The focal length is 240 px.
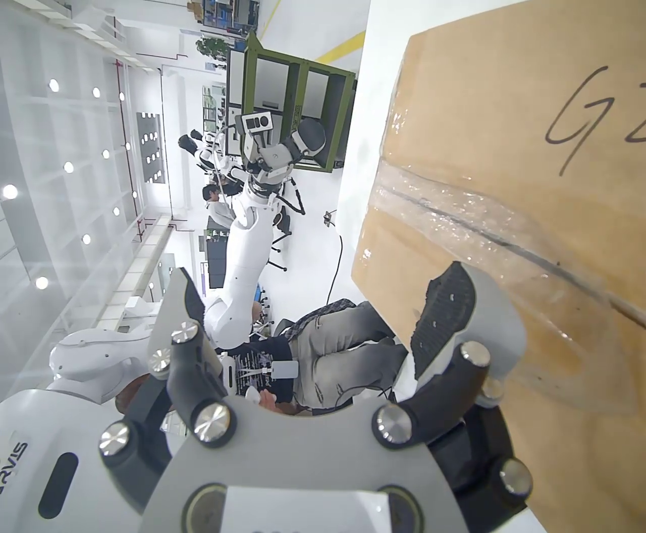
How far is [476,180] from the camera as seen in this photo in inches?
5.42

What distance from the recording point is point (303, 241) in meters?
2.827

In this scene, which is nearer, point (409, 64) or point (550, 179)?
point (550, 179)

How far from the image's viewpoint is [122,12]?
4.323 metres

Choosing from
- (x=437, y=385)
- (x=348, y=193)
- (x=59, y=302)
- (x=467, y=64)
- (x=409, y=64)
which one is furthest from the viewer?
(x=59, y=302)

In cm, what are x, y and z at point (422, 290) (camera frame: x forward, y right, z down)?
(18.3, 8.3, 2.5)

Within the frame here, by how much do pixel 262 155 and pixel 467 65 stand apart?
13.29 inches

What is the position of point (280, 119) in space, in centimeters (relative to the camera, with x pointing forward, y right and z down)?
(178.9, -25.6, -104.8)

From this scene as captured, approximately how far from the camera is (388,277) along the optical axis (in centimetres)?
22.6

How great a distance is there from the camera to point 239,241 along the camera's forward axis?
0.573 meters

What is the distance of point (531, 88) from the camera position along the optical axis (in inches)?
4.15

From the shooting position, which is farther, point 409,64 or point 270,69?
point 270,69

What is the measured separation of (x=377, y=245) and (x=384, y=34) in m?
0.482

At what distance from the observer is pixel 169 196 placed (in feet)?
19.137

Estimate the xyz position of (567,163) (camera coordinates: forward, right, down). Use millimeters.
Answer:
(95, 111, -42)

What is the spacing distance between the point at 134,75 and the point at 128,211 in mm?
3183

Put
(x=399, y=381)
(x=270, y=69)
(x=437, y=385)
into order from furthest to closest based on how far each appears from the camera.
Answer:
(x=270, y=69) > (x=399, y=381) > (x=437, y=385)

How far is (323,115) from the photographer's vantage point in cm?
172.0

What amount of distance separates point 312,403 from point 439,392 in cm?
99.0

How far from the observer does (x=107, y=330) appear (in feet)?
1.503

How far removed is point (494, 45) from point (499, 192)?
3.25 inches

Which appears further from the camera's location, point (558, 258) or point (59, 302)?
point (59, 302)

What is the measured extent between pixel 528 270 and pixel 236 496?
0.473 feet
